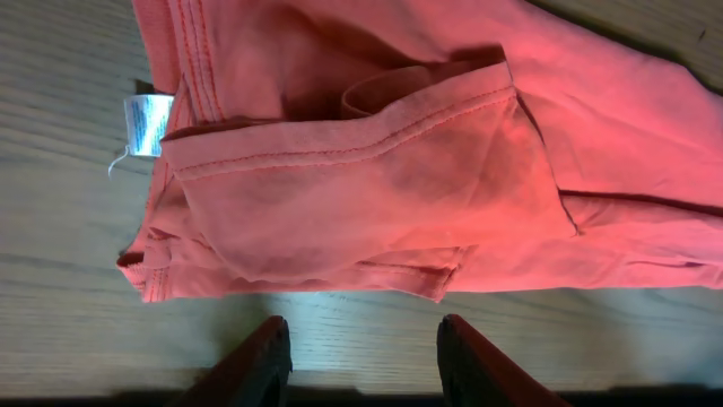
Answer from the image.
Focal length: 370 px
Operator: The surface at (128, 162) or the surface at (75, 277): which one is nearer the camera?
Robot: surface at (128, 162)
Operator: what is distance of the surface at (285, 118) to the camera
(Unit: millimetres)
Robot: 179
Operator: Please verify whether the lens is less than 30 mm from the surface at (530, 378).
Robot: No.
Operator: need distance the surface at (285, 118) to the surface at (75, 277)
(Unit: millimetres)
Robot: 167
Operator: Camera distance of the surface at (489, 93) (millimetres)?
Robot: 184
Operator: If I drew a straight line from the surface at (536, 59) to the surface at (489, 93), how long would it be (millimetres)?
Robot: 35
